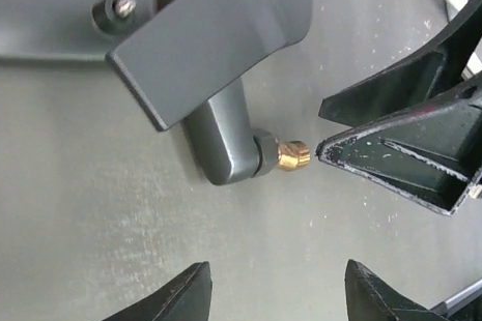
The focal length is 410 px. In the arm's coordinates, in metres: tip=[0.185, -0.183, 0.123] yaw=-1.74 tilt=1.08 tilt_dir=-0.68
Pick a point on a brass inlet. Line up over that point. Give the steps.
Brass inlet: pixel (292, 152)
Where the gripper would land: (150, 255)
Offset right in the image: about 0.083 m
Offset up in the image: about 0.064 m
Image right, in the arm's axes = (cos(yaw), sin(yaw)) = (cos(-1.74), sin(-1.74)) = (-0.168, -0.986)
Image up, in the arm's axes = (-sin(yaw), cos(yaw)) = (0.986, -0.168)
Move = offset right * image right + offset up * image up = 0.083 * (-0.168, -0.986) + 0.064 * (0.986, -0.168) = (0.049, -0.093) m
Goal = tip + move = (0.185, -0.183) + (0.049, -0.093) = (0.234, -0.276) m
Distance to move = sqrt(0.049^2 + (-0.093)^2) = 0.105 m
Lined up already (within 0.02 m)? 0.105 >= 0.02, so no
